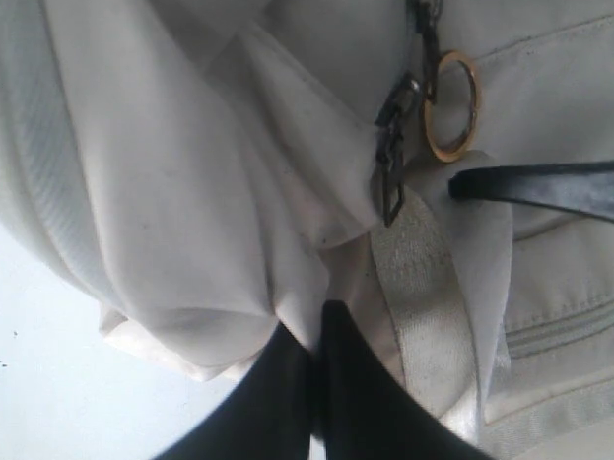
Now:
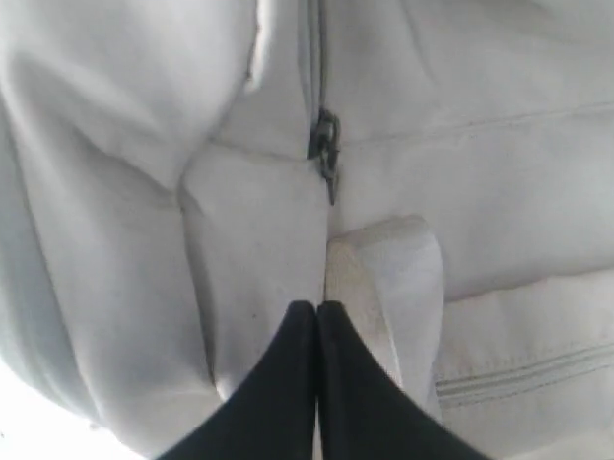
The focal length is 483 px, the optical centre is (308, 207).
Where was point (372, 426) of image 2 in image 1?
on the gripper
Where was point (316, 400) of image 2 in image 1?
on the gripper
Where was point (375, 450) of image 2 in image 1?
on the gripper
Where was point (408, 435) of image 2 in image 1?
on the gripper
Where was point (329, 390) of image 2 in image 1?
on the gripper
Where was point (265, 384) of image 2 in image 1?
on the gripper
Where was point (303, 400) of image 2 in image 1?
on the gripper
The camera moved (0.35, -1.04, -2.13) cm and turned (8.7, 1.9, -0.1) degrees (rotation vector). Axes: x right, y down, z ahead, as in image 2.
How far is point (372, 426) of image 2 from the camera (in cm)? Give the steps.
Match in image 1: it moves with the camera, so can't triangulate
Depth ≈ 6.8 cm
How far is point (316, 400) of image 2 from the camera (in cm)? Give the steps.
Match in image 1: it moves with the camera, so can't triangulate
Depth ≈ 9.6 cm
